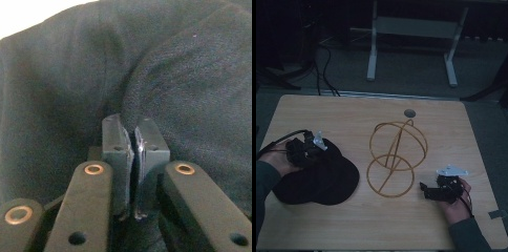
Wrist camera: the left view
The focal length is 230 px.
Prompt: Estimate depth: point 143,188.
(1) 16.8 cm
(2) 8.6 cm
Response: 2

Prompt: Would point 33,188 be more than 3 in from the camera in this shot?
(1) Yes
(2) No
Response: 1

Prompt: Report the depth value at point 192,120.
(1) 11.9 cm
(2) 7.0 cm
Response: 1

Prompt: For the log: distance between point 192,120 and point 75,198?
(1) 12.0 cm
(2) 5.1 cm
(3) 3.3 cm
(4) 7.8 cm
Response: 4

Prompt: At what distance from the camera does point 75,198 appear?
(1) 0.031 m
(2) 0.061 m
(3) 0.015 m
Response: 2

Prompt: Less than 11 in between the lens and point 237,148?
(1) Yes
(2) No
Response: 1

